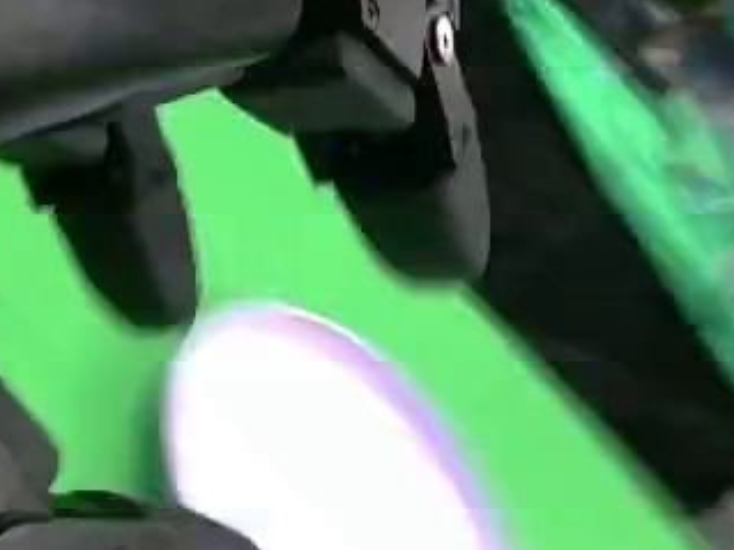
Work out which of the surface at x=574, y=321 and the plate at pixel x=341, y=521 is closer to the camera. The plate at pixel x=341, y=521
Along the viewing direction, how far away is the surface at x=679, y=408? 1029 millimeters
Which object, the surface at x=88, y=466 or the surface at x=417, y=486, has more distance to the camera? The surface at x=417, y=486
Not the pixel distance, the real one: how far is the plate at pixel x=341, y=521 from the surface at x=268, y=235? 169 millimeters
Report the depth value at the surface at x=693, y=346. 1003 millimeters
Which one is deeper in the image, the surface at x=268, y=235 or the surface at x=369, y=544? The surface at x=268, y=235
